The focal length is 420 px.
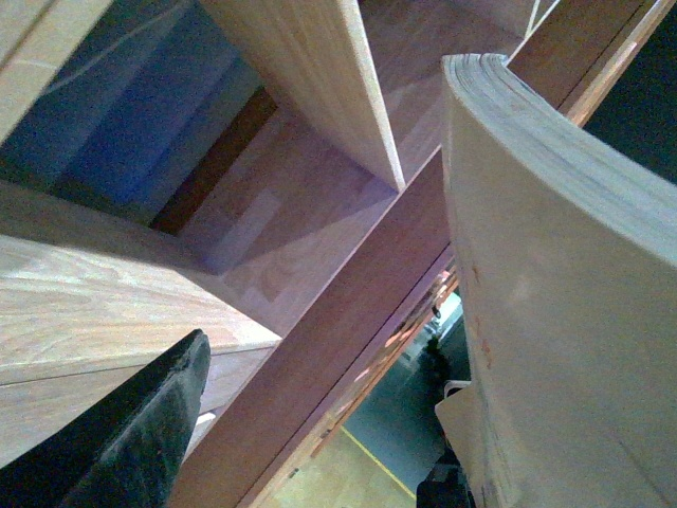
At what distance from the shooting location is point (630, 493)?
0.251 ft

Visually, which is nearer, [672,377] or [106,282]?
[672,377]

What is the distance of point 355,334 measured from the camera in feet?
2.65

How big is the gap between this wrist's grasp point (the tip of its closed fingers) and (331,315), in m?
0.72

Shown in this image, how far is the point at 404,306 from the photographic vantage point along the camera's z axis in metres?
0.80

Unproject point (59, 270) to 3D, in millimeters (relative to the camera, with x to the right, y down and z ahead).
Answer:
(-266, 10, 400)

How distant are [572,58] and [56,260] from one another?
100.0 centimetres

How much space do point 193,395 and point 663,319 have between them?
0.285 ft

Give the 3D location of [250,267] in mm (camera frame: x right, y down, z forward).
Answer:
(-158, 13, 763)

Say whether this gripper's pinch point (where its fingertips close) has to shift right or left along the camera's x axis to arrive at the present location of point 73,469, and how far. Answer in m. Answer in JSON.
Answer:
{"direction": "left", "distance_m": 0.046}

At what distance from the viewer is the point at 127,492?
0.228 ft

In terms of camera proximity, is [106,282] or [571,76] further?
[571,76]

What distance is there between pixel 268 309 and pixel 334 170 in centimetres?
27.5

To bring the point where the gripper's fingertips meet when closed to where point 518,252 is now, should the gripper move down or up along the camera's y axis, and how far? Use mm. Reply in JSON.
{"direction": "up", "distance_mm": 23}

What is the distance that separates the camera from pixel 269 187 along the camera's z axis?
0.78 m

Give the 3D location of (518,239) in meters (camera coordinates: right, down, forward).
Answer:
(0.038, -0.004, 0.088)

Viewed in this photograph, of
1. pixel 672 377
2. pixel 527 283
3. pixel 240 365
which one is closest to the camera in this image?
pixel 672 377

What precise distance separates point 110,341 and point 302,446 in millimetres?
586

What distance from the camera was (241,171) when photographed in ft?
2.62

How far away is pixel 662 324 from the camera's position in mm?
63

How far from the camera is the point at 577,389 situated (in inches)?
3.23

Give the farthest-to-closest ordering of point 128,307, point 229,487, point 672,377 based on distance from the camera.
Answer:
point 229,487
point 128,307
point 672,377

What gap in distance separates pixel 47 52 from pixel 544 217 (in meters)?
0.18

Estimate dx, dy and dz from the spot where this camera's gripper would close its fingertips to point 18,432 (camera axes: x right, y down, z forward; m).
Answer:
(-0.242, 0.104, 0.204)

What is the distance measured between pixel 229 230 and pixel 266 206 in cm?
8.2

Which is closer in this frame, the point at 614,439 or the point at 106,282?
the point at 614,439

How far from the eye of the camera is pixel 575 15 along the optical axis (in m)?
0.90
